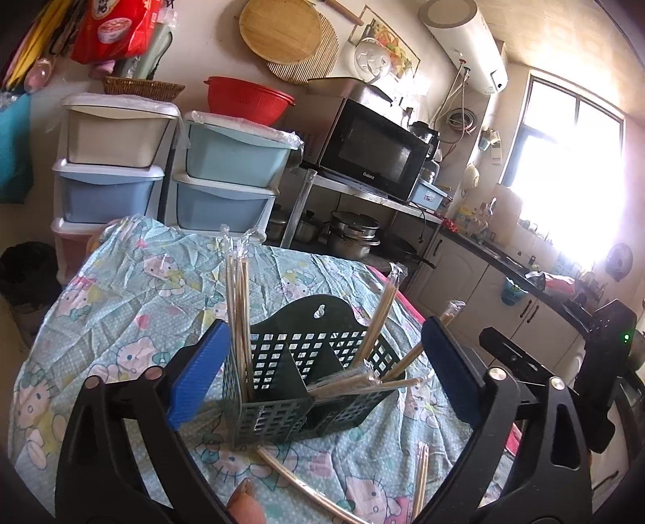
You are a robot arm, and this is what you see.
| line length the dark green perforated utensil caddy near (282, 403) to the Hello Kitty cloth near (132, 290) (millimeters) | 321 |
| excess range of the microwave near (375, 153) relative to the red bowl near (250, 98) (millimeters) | 244 |
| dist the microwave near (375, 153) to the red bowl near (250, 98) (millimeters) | 455 |
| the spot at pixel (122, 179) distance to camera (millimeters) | 436 |
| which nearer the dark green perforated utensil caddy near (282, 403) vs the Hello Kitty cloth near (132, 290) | dark green perforated utensil caddy |
